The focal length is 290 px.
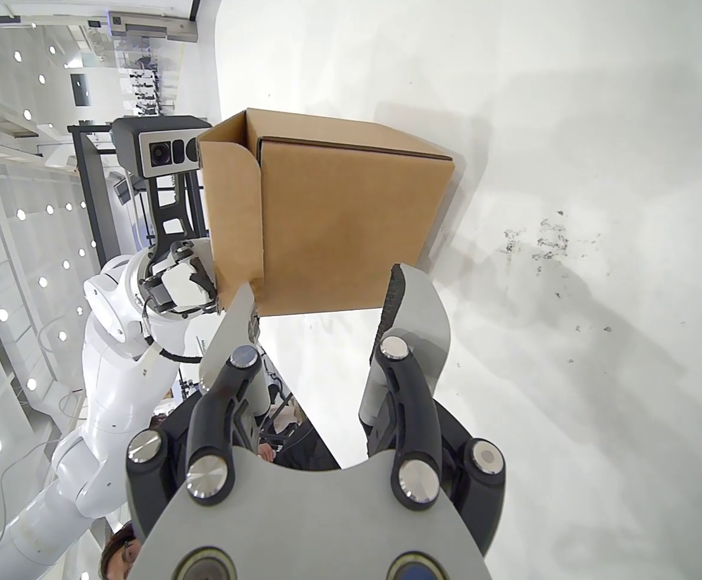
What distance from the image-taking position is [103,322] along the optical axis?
0.269 m

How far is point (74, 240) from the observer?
4.268 meters

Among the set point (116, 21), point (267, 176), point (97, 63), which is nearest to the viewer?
point (267, 176)

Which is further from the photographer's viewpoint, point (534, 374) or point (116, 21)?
point (116, 21)

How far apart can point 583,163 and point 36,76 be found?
5943 millimetres

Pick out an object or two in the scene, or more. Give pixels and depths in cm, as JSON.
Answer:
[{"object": "carton", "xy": [351, 225], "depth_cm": 12.2}]

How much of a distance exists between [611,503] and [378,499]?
0.109m

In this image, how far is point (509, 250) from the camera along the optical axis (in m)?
0.121

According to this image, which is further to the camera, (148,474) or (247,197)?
(247,197)

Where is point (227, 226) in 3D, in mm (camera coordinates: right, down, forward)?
(-48, -25, 104)

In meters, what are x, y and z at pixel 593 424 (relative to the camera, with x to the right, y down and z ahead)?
(0.088, 0.049, 0.107)

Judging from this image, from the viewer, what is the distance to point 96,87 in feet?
10.613

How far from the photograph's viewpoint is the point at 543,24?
0.090 metres

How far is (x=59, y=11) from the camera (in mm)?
1860

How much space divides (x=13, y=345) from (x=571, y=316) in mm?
5772

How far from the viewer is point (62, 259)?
418.3 cm

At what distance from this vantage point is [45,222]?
12.743ft

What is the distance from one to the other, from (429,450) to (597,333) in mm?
79
